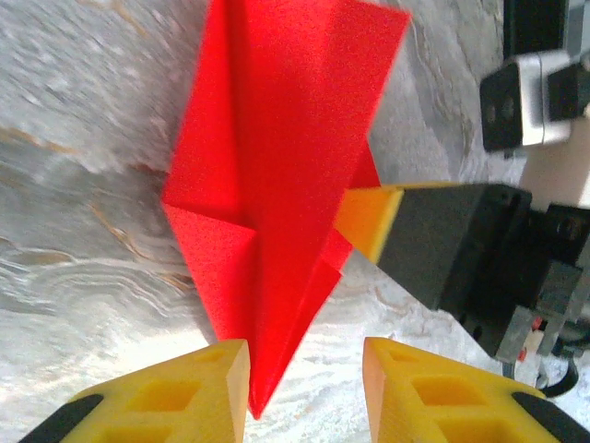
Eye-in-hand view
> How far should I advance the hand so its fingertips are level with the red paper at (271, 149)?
Approximately 6.7 centimeters.
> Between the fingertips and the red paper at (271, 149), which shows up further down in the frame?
The fingertips are further down in the frame.
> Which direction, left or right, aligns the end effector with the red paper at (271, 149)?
The red paper at (271, 149)? left.
